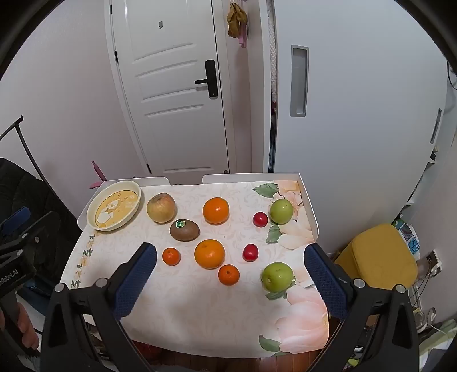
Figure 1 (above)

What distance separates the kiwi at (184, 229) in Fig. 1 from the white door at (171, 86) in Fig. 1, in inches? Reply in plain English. The distance separating the kiwi at (184, 229) in Fig. 1 and the white door at (171, 86) in Fig. 1 is roughly 43.7 in.
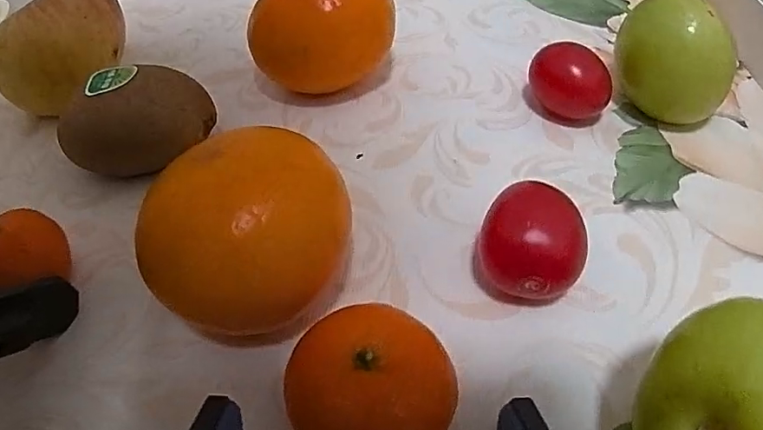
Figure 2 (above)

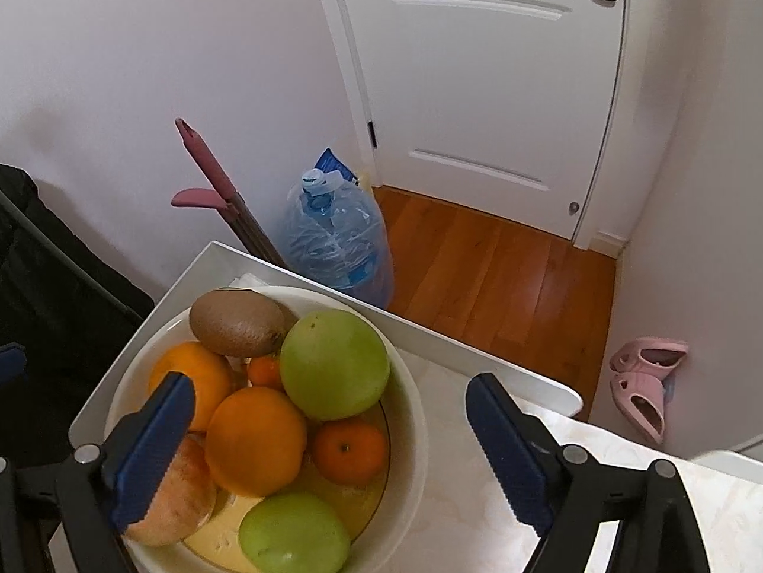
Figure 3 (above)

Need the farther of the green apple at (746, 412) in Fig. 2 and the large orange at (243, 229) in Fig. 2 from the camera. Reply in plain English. In terms of distance to the camera, between the green apple at (746, 412) in Fig. 2 and the large orange at (243, 229) in Fig. 2 the larger belongs to the large orange.
